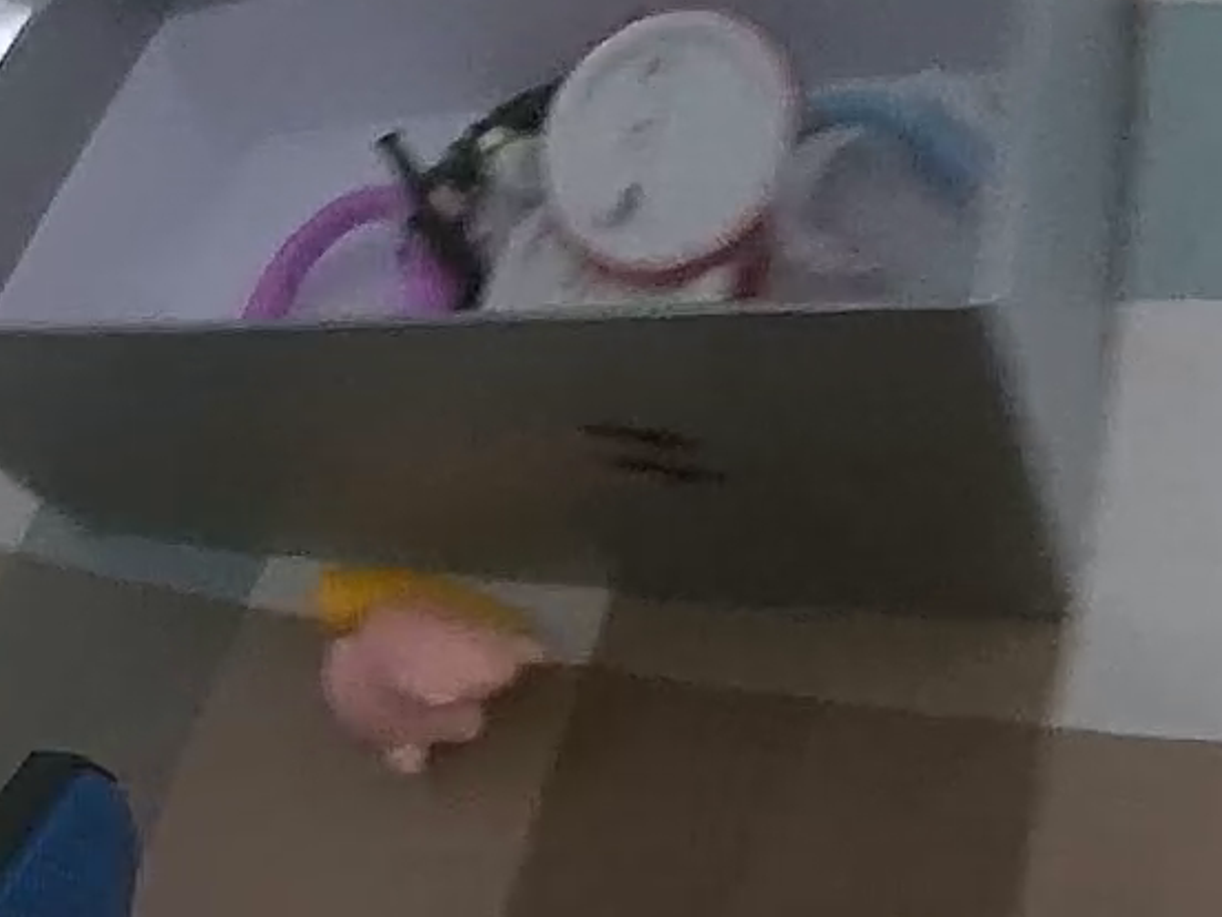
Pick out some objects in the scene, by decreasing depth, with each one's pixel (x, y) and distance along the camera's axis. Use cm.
- purple ring: [280, 284]; 23.9 cm
- white round lid container: [665, 147]; 20.0 cm
- pink toy: [410, 678]; 16.4 cm

